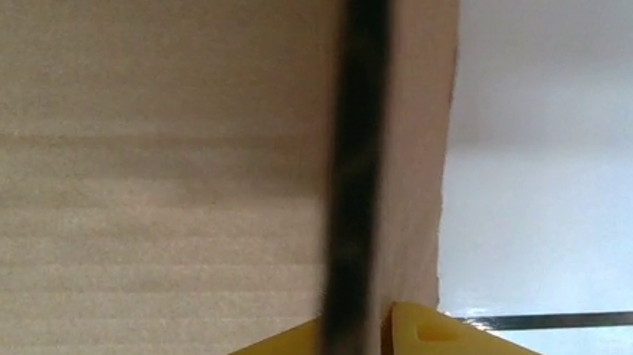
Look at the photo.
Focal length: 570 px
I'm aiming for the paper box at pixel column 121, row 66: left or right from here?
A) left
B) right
A
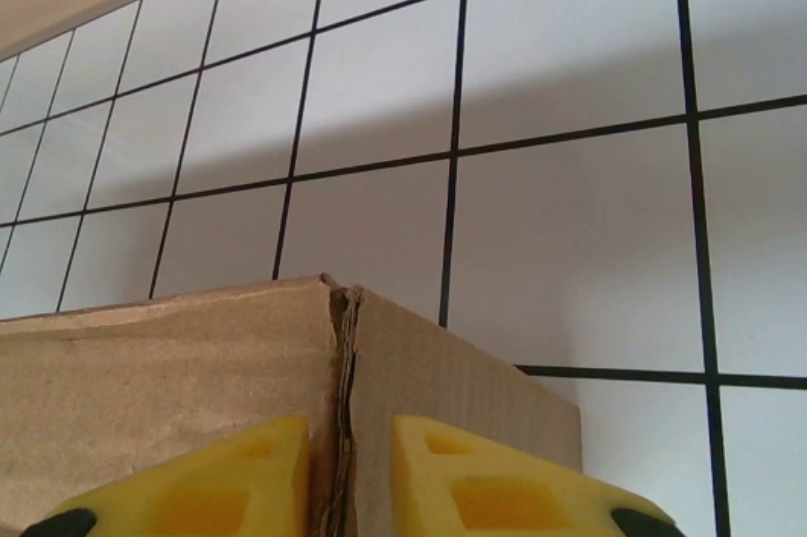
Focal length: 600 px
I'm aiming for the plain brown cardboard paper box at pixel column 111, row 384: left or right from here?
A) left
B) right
A
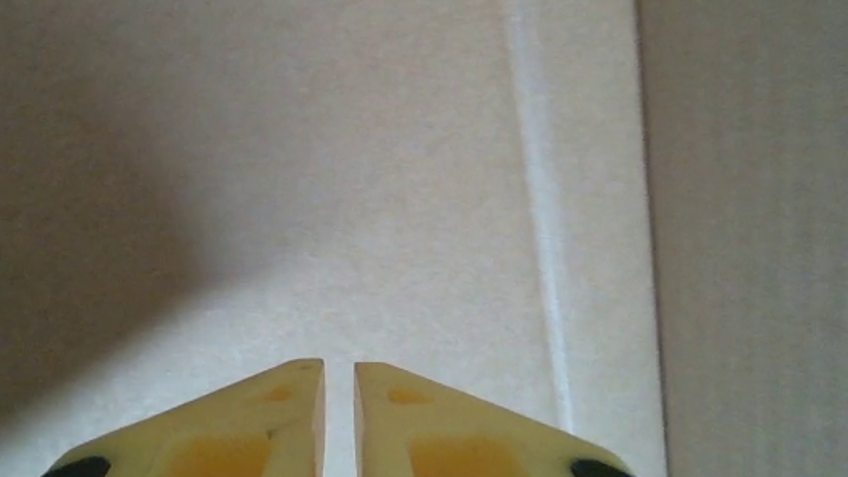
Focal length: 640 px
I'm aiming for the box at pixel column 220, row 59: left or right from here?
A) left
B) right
A
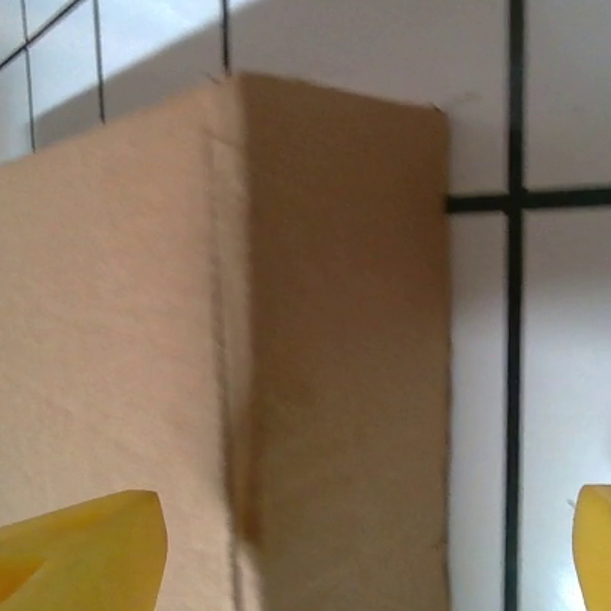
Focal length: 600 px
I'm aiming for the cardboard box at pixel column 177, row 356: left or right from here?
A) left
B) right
A
